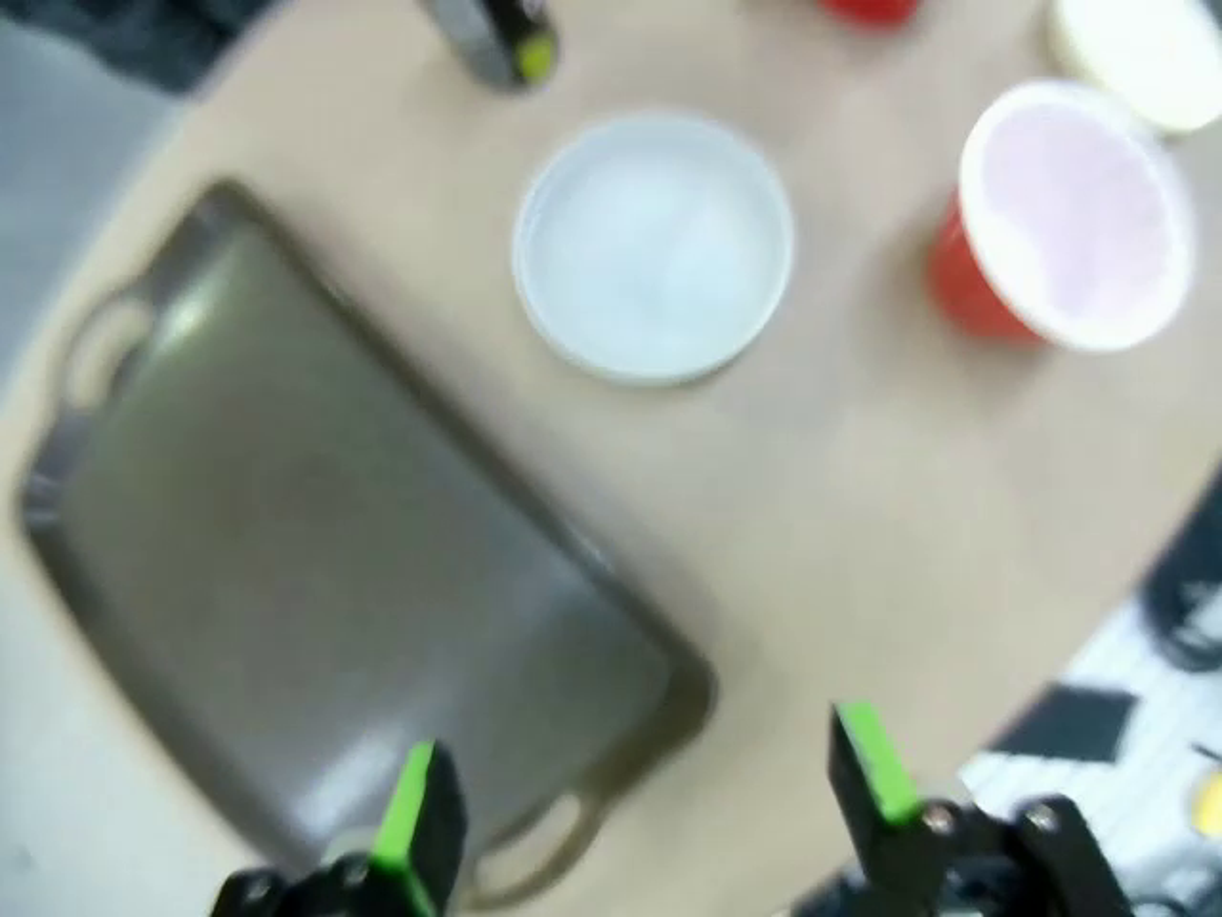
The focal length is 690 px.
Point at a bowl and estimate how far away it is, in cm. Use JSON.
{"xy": [653, 247], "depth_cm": 29.2}
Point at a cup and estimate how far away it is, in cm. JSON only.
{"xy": [1068, 218], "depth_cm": 20.5}
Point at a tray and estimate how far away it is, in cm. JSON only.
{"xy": [342, 553], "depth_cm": 31.7}
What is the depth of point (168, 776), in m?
0.339
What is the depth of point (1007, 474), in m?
0.308
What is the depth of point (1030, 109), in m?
0.192
